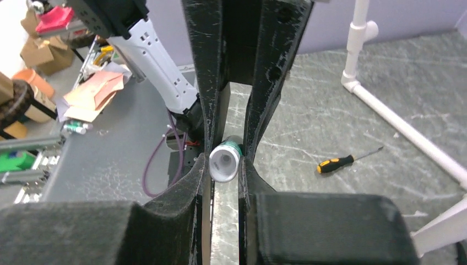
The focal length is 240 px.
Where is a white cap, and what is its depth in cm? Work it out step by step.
Pixel: (224, 157)
Edge pixels: (220, 182), (226, 145)
Size in pixels = √((226 - 220)² + (182 - 145)²) = 37 px
Real size ≈ 2.2 cm
Depth = focal length · real size / size in pixels = 240 · 2.2 / 37 = 14.3 cm
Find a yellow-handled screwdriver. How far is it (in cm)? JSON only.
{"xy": [335, 163], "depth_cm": 52.5}
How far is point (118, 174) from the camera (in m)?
0.648
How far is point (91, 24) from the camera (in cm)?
35.9
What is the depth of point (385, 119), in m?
0.579
